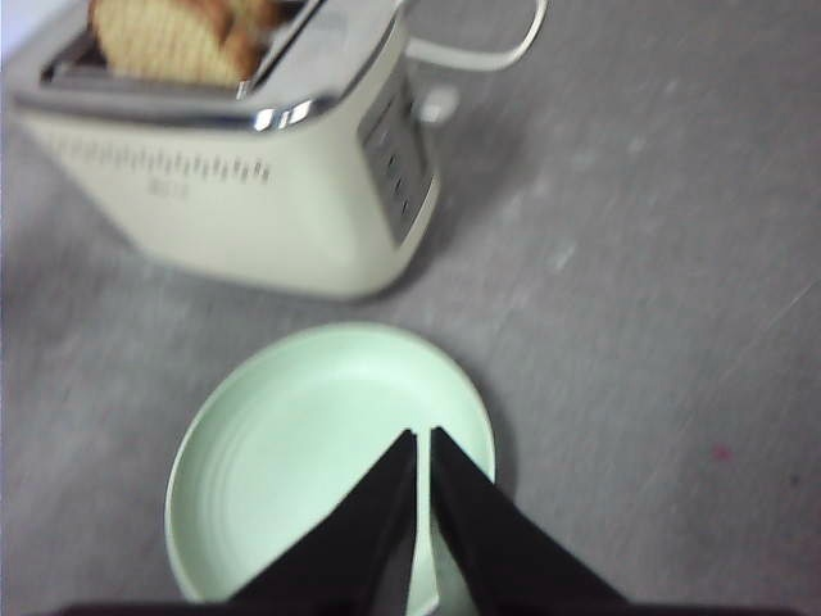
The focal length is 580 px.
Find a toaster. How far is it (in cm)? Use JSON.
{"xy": [291, 180], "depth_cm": 32.7}
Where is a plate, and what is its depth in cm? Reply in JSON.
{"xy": [303, 417], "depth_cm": 39.1}
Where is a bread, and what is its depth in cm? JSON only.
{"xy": [186, 41], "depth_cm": 32.4}
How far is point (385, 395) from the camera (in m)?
0.39
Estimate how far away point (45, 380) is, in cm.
44.9
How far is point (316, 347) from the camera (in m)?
0.40
